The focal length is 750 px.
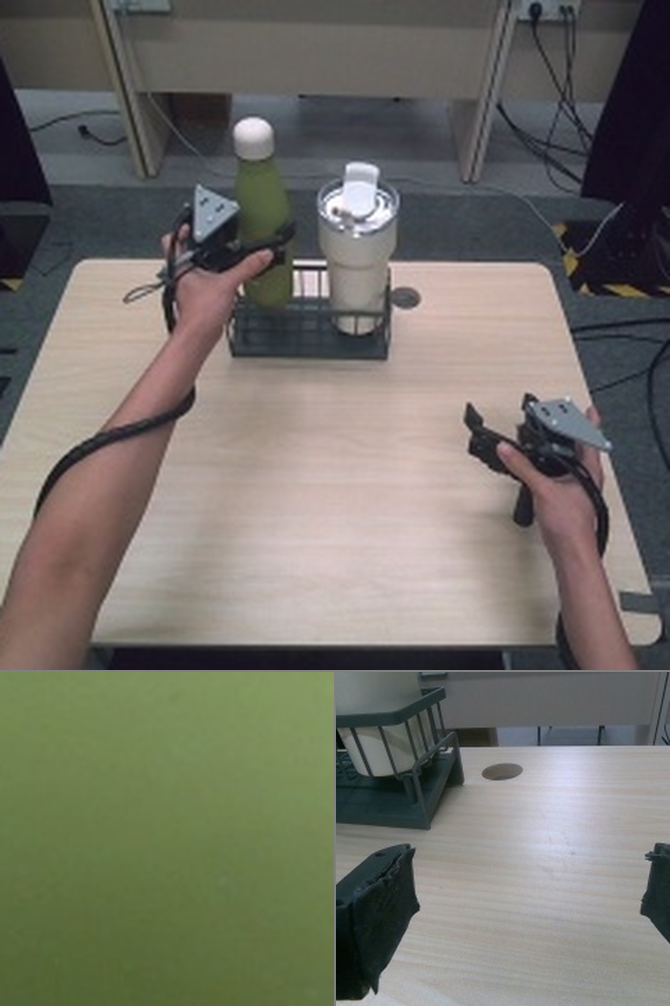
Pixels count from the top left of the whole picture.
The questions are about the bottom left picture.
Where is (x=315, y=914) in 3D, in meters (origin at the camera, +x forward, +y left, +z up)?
(0.052, -0.010, -0.005)

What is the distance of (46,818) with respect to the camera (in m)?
0.053

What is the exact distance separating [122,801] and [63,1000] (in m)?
0.016

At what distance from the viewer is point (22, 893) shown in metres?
0.054

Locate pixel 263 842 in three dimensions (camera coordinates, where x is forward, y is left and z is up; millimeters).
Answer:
(51, -6, 0)

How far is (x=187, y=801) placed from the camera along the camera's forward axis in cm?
5.1

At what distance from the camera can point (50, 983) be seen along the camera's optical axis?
0.179 ft

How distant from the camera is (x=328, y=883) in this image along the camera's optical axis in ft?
0.171

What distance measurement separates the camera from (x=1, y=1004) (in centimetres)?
5.6

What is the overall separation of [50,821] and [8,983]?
0.043 ft

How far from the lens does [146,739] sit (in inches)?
2.00

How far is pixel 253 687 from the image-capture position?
0.165 ft
